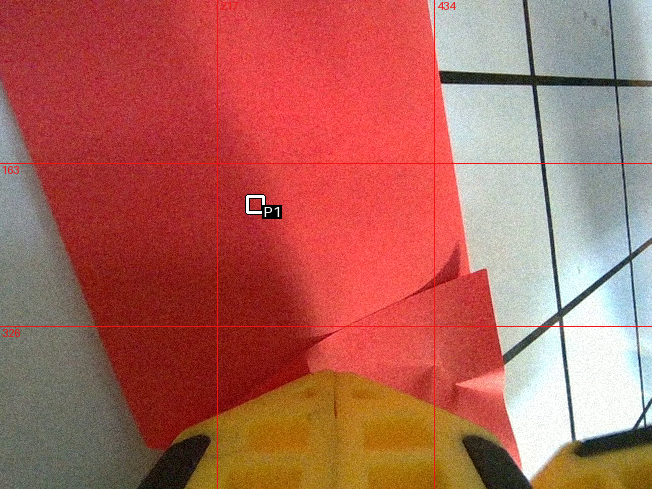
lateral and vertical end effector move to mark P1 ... 2 cm left, then 4 cm up
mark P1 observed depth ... 8 cm
